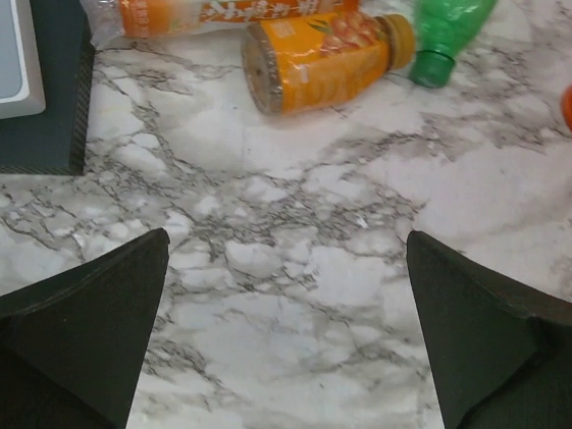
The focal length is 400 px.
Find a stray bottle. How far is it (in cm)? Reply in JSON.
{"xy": [307, 62], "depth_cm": 24.4}
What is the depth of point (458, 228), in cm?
31.1
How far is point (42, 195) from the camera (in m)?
0.26
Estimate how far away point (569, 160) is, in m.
0.34
